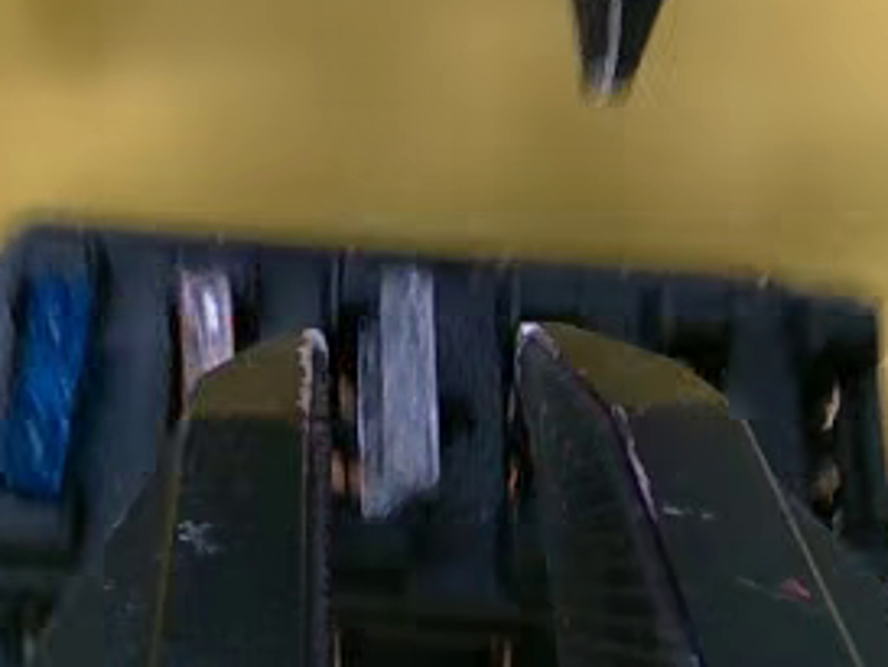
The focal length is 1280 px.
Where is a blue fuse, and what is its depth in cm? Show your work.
Pixel: (56, 330)
Edge pixels: (26, 494), (65, 276)
Apparent size = √((65 − 26)² + (494 − 276)²) = 221 px
True size ≈ 2.3 cm
Distance = focal length × true size ÷ apparent size = 1280 × 2.3 ÷ 221 = 13.3 cm
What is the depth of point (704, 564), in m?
0.07
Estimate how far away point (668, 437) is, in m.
0.07
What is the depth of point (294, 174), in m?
0.16
